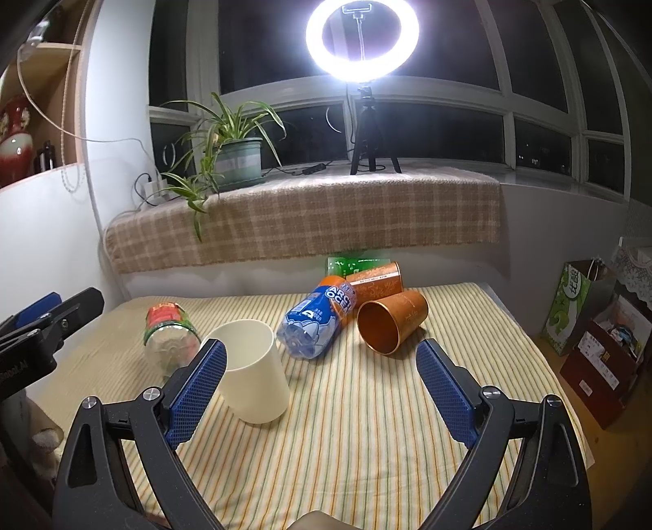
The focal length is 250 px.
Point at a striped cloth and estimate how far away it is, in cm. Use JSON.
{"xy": [361, 448], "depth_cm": 19.4}
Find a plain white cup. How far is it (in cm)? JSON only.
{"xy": [254, 389], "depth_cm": 19.9}
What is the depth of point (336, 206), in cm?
42.7
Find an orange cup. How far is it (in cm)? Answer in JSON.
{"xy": [381, 282], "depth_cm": 37.1}
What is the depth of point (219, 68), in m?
0.89
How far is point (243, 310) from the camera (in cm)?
43.4
